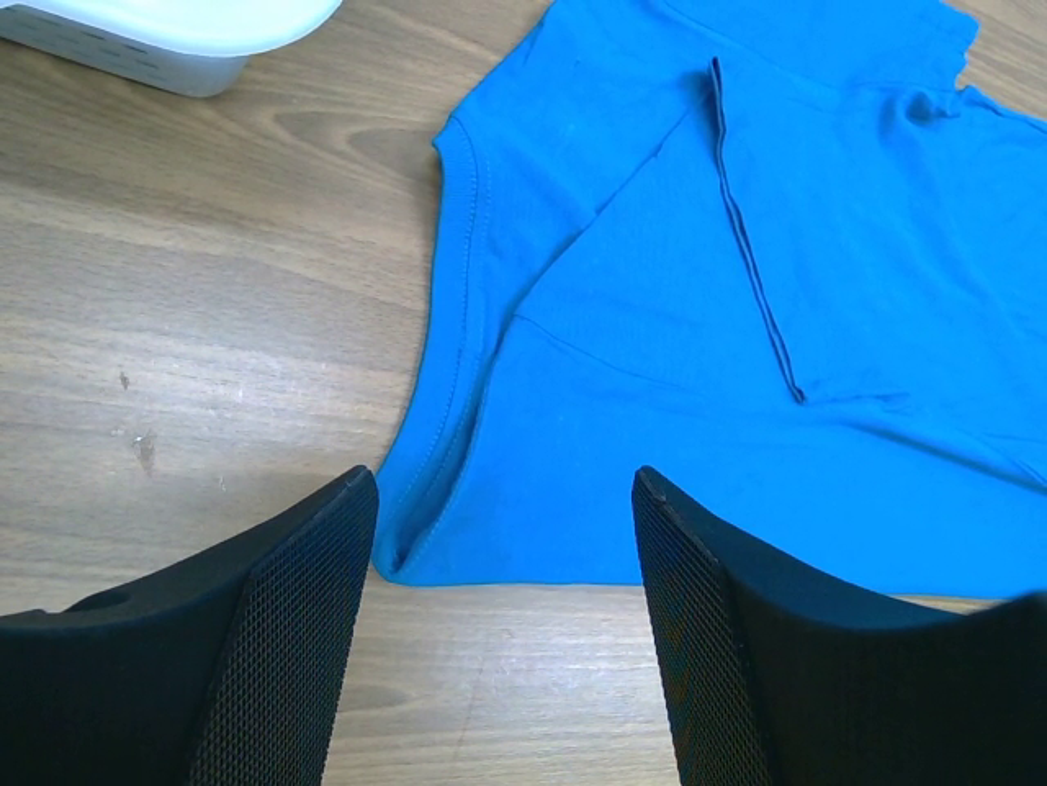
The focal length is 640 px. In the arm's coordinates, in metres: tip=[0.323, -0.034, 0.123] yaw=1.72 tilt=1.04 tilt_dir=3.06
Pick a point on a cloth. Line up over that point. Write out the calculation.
Cloth: at (736, 262)
Spot straight below the gripper: (412, 481)
Offset right in the picture ≈ 0.156 m
Offset up in the picture ≈ 0.105 m
Picture right, in the arm's axes = (cos(yaw), sin(yaw)) = (cos(1.72), sin(1.72)) = (-0.149, 0.989)
Picture up, in the arm's axes = (-sin(yaw), cos(yaw)) = (-0.989, -0.149)
Move = offset right × picture right + offset up × picture up = 0.156 × (-0.149, 0.989) + 0.105 × (-0.989, -0.149) = (-0.127, 0.139) m
Target = tip + move = (0.323, -0.034) + (-0.127, 0.139) = (0.196, 0.105) m
Distance to move = √((-0.127)² + 0.139²) = 0.188 m
Lined up before the move (within 0.02 m)? 0.188 ≥ 0.02, so no
